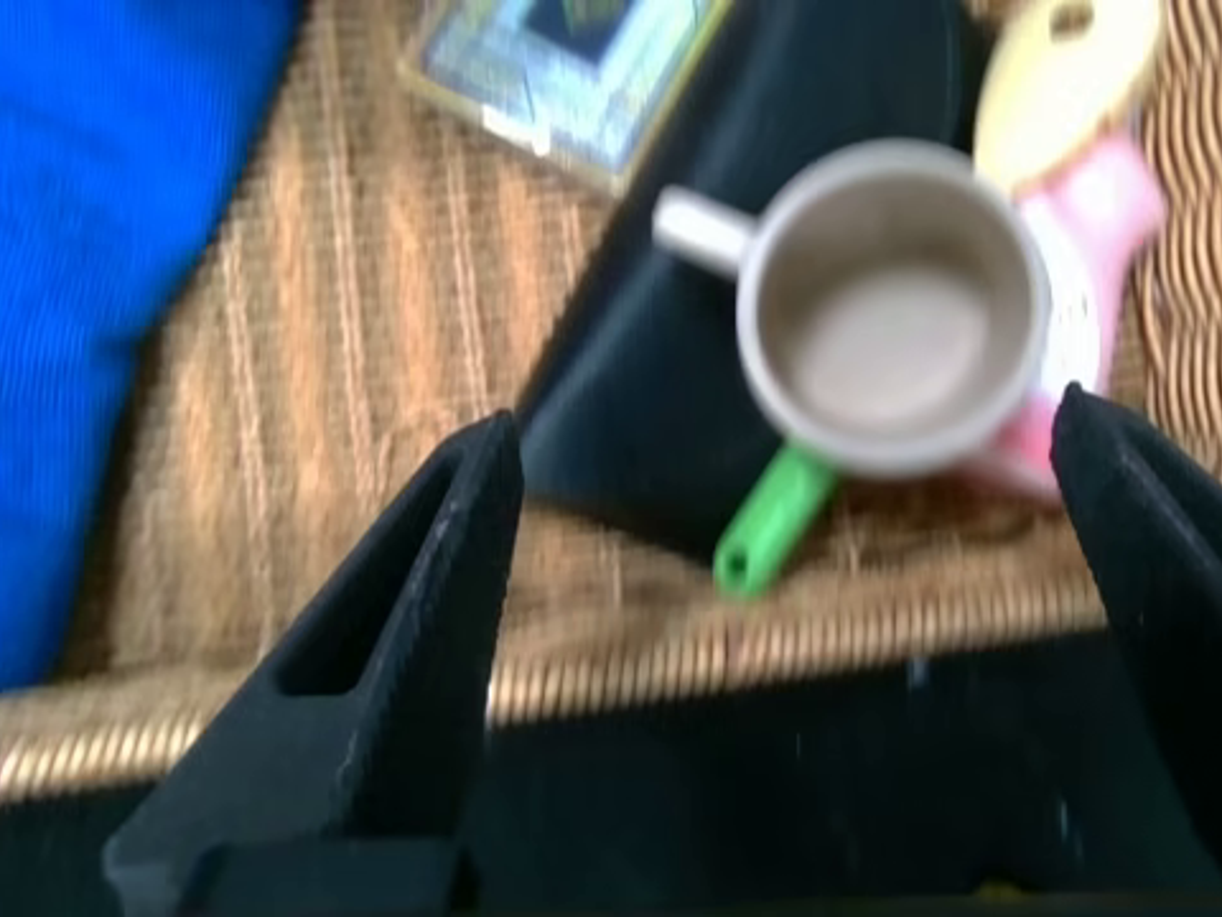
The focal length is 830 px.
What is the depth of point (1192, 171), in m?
0.198
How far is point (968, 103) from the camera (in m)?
0.200
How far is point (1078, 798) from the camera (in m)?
0.227
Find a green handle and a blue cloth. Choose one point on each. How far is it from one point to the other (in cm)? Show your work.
Green handle: at (775, 523), depth ≈ 18.4 cm
Blue cloth: at (49, 281), depth ≈ 18.3 cm
Difference in the image plane ≈ 17.2 cm
Depth difference = 18.4 − 18.3 = 0.1 cm
Straight-line distance = √(difference in the image plane² + depth difference²) = √(17.2² + 0.1²) = 17.2 cm
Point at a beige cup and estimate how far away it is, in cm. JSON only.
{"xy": [897, 306], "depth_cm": 18.4}
